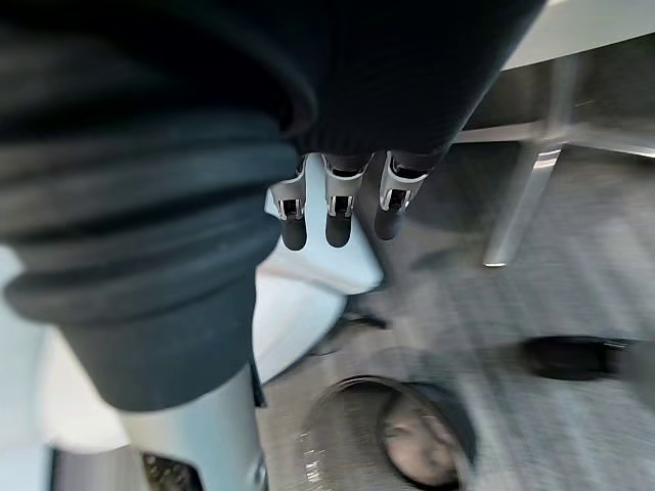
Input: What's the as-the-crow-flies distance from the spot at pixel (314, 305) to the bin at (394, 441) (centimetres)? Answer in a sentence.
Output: The vector from the spot at pixel (314, 305) to the bin at (394, 441) has a length of 30.4 centimetres.
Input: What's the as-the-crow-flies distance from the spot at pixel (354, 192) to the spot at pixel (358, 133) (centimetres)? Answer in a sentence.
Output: The vector from the spot at pixel (354, 192) to the spot at pixel (358, 133) has a length of 8.2 centimetres.
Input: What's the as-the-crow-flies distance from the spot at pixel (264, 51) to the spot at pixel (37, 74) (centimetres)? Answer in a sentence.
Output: The vector from the spot at pixel (264, 51) to the spot at pixel (37, 74) has a length of 2.8 centimetres.
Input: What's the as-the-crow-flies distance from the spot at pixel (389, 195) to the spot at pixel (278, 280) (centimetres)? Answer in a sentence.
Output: The vector from the spot at pixel (389, 195) to the spot at pixel (278, 280) has a length of 32.2 centimetres.
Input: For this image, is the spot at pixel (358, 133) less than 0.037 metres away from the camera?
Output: No.
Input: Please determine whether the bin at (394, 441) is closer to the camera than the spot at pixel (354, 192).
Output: No.
